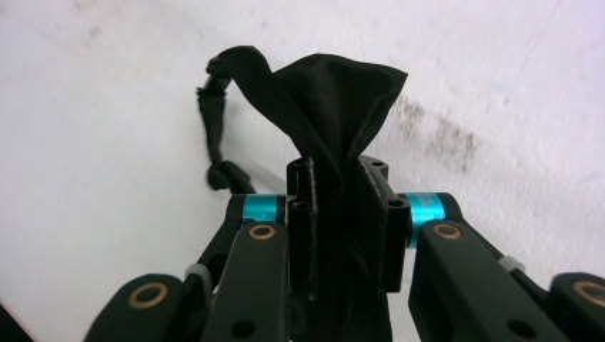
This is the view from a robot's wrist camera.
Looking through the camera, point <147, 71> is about 8.0 inches away.
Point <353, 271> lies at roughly 3.5 inches from the camera.
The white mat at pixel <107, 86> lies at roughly 8.1 inches from the camera.
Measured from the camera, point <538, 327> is 1.8 inches away.
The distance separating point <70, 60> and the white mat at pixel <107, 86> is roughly 1.6 inches.
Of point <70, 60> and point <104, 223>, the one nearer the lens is point <104, 223>.
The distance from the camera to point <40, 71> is 8.6 inches.
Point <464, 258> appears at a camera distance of 2.4 inches.
